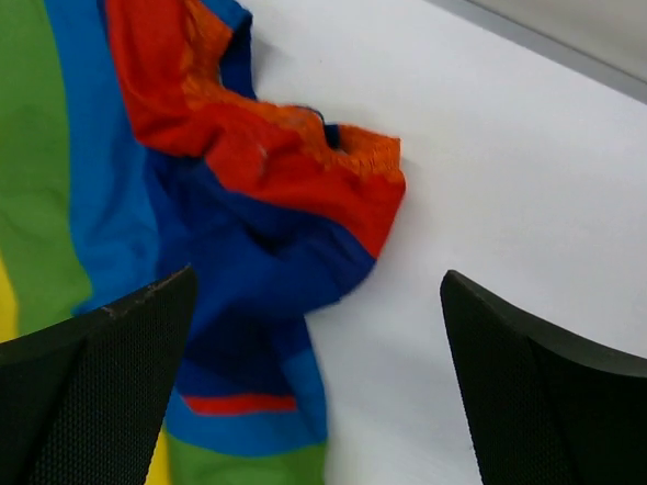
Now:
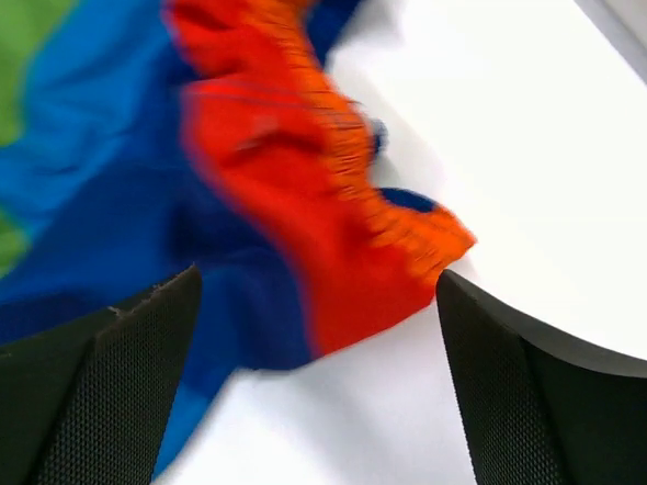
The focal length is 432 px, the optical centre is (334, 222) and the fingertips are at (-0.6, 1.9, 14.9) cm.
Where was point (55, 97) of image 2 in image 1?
[98, 240]
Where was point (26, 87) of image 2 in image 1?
[75, 247]
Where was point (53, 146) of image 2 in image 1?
[117, 274]
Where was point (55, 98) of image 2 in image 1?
[98, 240]
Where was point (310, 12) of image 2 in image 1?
[220, 76]
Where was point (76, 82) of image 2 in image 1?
[106, 221]
